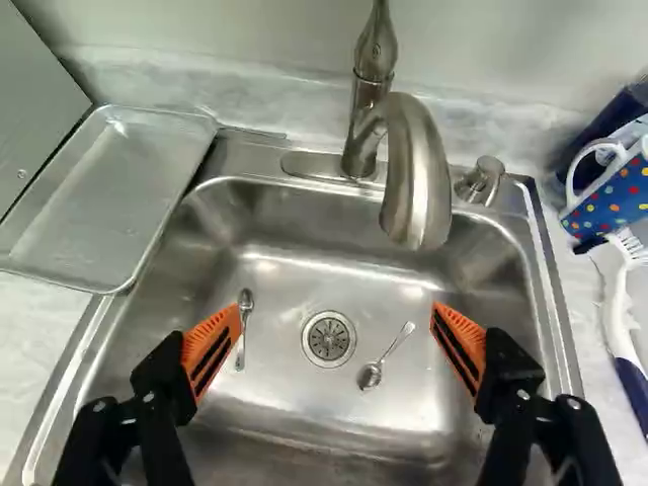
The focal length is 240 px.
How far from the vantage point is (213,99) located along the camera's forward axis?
0.419 meters

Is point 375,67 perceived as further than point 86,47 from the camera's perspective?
No

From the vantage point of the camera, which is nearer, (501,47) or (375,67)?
(375,67)

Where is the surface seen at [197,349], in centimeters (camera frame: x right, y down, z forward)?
(-7.2, 5.2, 12.9)

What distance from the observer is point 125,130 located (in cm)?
44.0

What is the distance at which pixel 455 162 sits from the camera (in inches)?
17.25

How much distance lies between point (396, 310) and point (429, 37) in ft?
1.527

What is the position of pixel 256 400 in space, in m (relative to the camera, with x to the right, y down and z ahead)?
(-0.145, 0.280, 0.458)

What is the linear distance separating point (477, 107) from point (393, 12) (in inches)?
7.10

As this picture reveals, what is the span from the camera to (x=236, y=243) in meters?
0.523

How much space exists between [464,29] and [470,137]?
152 mm

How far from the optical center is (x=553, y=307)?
13.02 inches

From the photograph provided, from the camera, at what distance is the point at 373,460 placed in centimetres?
40.1

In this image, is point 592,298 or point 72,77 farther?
point 72,77

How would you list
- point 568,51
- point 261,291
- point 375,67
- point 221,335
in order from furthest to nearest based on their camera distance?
point 261,291 → point 568,51 → point 375,67 → point 221,335

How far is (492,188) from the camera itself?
14.07 inches

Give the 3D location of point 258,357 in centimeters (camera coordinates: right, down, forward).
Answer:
(-15.0, 21.2, 48.9)

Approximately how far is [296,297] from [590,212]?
517 millimetres

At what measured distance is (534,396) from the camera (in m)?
0.105

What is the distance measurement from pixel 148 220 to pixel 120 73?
27.0 centimetres

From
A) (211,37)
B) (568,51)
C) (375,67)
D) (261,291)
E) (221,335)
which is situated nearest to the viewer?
(221,335)

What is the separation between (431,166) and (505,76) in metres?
0.330

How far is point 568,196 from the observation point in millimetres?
363
